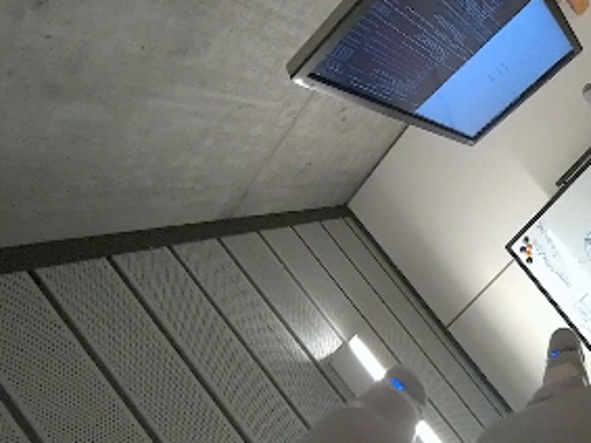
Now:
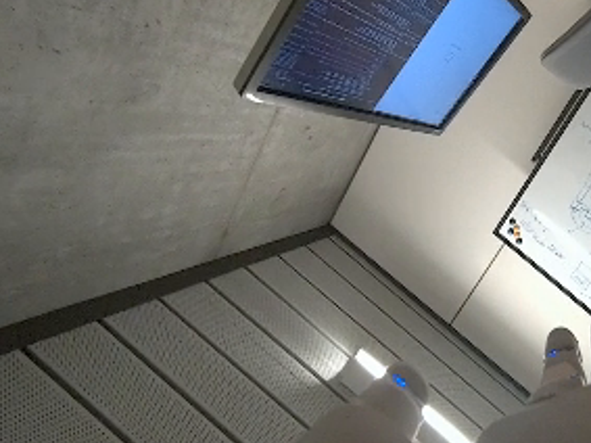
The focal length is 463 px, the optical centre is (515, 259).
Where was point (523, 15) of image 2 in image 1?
[574, 47]
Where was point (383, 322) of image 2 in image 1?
[381, 313]
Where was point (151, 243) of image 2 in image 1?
[172, 192]
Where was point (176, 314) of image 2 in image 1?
[183, 265]
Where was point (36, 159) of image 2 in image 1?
[80, 93]
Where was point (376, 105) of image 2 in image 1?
[418, 109]
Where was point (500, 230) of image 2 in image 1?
[512, 246]
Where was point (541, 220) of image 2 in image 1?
[555, 245]
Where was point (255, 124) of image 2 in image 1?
[294, 96]
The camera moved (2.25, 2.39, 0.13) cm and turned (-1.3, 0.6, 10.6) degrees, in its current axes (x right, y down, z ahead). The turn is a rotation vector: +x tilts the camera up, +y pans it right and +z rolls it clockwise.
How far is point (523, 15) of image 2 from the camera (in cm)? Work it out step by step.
In image 1: (574, 47)
Lens distortion: small, but non-square pixels can throw off triangulation
Depth by eye ≈ 110.3 cm
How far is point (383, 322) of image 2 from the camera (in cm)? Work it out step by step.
In image 1: (381, 313)
Lens distortion: small
Corrected for the turn = (381, 313) rotated by (1.3, -0.6, -10.6) degrees = (387, 327)
Parallax in y = 327 - 322 = 5 px, too small to triangulate
Depth by eye ≈ 230.6 cm
